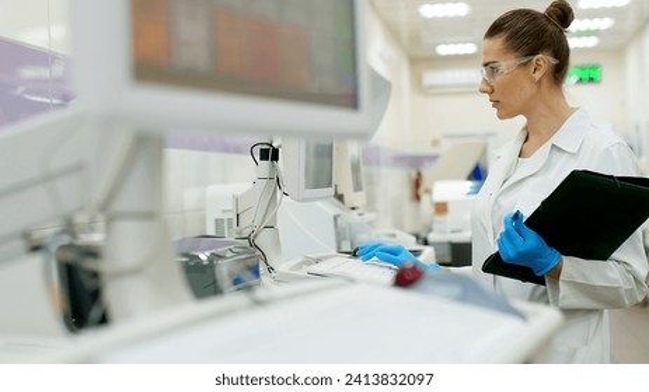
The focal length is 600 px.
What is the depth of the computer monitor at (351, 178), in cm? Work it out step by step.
Edges: (346, 140), (351, 208)
Actual size ≈ 24.3 cm
Size in pixels = √((351 − 346)² + (208 − 140)²) = 68 px
Depth = focal length × actual size / size in pixels = 600 × 24.3 / 68 = 214.4 cm
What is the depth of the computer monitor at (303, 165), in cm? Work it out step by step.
Edges: (306, 138), (306, 201)
Actual size ≈ 15.8 cm
Size in pixels = 201 − 138 = 63 px
Depth = focal length × actual size / size in pixels = 600 × 15.8 / 63 = 150.5 cm
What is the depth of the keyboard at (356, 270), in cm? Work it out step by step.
Edges: (306, 267), (392, 280)
Actual size ≈ 19.9 cm
Size in pixels = √((392 − 306)² + (280 − 267)²) = 87 px
Depth = focal length × actual size / size in pixels = 600 × 19.9 / 87 = 137.2 cm
